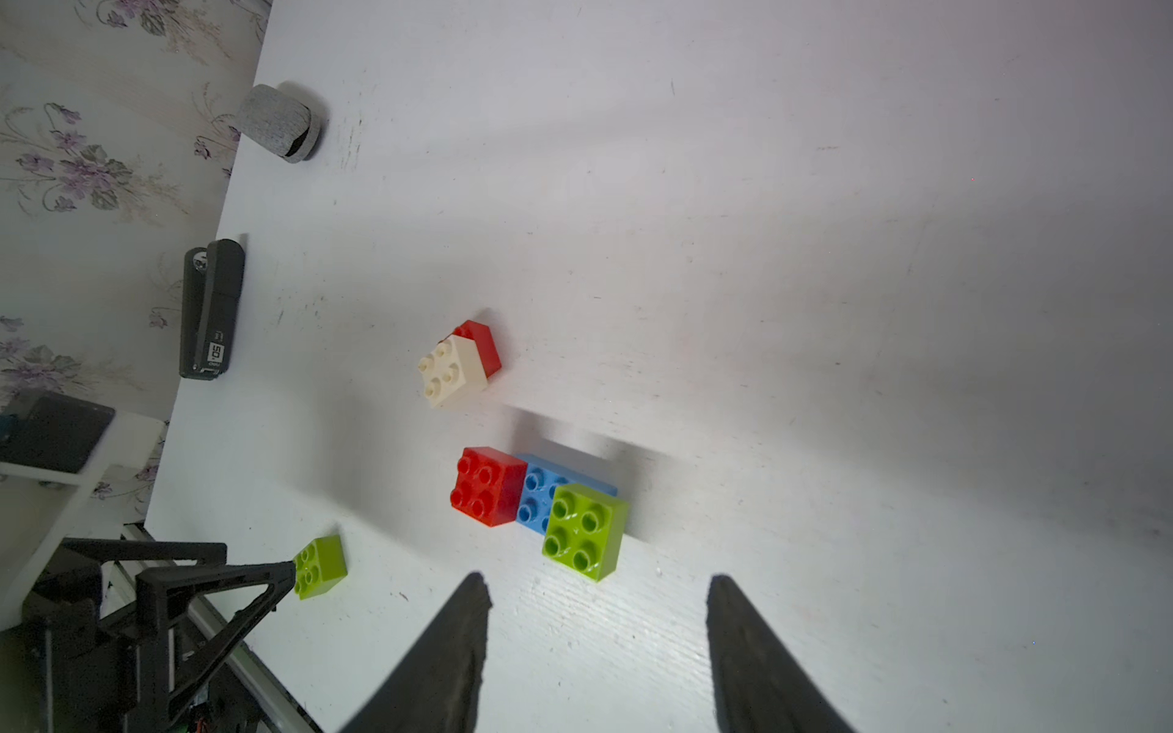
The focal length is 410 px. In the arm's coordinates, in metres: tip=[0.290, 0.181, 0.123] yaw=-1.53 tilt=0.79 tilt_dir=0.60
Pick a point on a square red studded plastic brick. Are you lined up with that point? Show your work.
Square red studded plastic brick: at (490, 474)
Spot straight below the gripper: (705, 522)
Error right in the picture ~ -0.099 m
Error up in the picture ~ 0.019 m
Picture right, in the arm's axes = (cos(yaw), sin(yaw)) = (cos(-1.53), sin(-1.53)) = (0.041, -0.999)
Picture up, in the arm's axes = (-sin(yaw), cos(yaw)) = (0.999, 0.041)
Move = error right * picture right + error up * picture up = -0.099 * (0.041, -0.999) + 0.019 * (0.999, 0.041) = (0.015, 0.100) m
New position = tip + move = (0.290, 0.181) + (0.015, 0.100) = (0.305, 0.281) m
Length of the move = sqrt(0.015**2 + 0.100**2) = 0.101 m
Lined up (within 0.02 m)? 0.101 >= 0.02, so no
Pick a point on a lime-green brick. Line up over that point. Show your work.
Lime-green brick: at (588, 515)
Spot straight below the gripper: (705, 522)
Error right in the picture ~ -0.045 m
Error up in the picture ~ 0.005 m
Picture right, in the arm's axes = (cos(yaw), sin(yaw)) = (cos(-1.53), sin(-1.53)) = (0.041, -0.999)
Picture up, in the arm's axes = (-sin(yaw), cos(yaw)) = (0.999, 0.041)
Move = error right * picture right + error up * picture up = -0.045 * (0.041, -0.999) + 0.005 * (0.999, 0.041) = (0.003, 0.045) m
New position = tip + move = (0.290, 0.181) + (0.003, 0.045) = (0.293, 0.226) m
Length of the move = sqrt(0.003**2 + 0.045**2) = 0.045 m
Lined up before moving (within 0.02 m)? 0.045 >= 0.02, so no
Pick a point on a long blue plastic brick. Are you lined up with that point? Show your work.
Long blue plastic brick: at (547, 474)
Spot straight below the gripper: (705, 522)
Error right in the picture ~ -0.076 m
Error up in the picture ~ 0.019 m
Picture right, in the arm's axes = (cos(yaw), sin(yaw)) = (cos(-1.53), sin(-1.53)) = (0.041, -0.999)
Picture up, in the arm's axes = (-sin(yaw), cos(yaw)) = (0.999, 0.041)
Move = error right * picture right + error up * picture up = -0.076 * (0.041, -0.999) + 0.019 * (0.999, 0.041) = (0.016, 0.077) m
New position = tip + move = (0.290, 0.181) + (0.016, 0.077) = (0.306, 0.258) m
Length of the move = sqrt(0.016**2 + 0.077**2) = 0.079 m
Lined up (within 0.02 m)? 0.079 >= 0.02, so no
